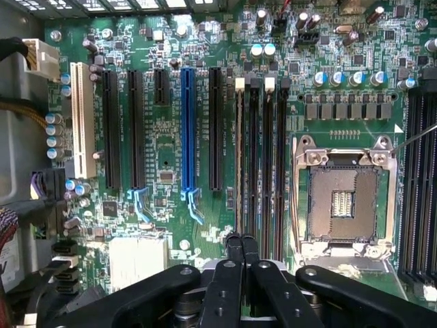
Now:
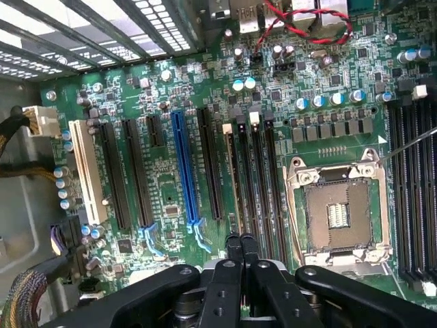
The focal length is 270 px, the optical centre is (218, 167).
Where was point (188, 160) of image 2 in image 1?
[192, 123]
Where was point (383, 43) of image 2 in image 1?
[412, 28]
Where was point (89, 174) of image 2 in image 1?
[84, 123]
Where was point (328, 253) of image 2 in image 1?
[327, 242]
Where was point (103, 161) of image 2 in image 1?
[101, 113]
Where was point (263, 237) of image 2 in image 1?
[260, 217]
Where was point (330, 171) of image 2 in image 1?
[340, 155]
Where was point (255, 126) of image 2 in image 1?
[269, 94]
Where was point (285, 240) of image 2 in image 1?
[283, 223]
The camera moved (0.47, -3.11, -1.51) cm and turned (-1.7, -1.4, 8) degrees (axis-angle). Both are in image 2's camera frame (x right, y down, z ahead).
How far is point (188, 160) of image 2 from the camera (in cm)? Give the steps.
Same point in image 1: (192, 123)
Lens distortion: small
Corrected for the turn = (192, 123) rotated by (1.7, 1.4, -8) degrees = (192, 118)
Shift in y = 118 - 160 = -42 px
Pixels from centre = 118 - 167 = -49 px
Depth = (focal length * move down - pixels from centre * move ahead) / shift = (270 * (-3.11) - (-49) * (-1.51)) / (-42) = (-839.7 - 73.99) / (-42) = -913.69 / (-42) = 21.8 cm
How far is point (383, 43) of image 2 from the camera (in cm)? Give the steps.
Same point in image 1: (412, 28)
Lens distortion: small
Corrected for the turn = (412, 28) rotated by (1.7, 1.4, -8) degrees = (403, -12)
Shift in y = -12 - 43 = -55 px
Pixels from centre = -12 - 167 = -179 px
Depth = (focal length * move down - pixels from centre * move ahead) / shift = (270 * (-3.11) - (-179) * (-1.51)) / (-55) = (-839.7 - 270.29) / (-55) = -1109.99 / (-55) = 20.2 cm
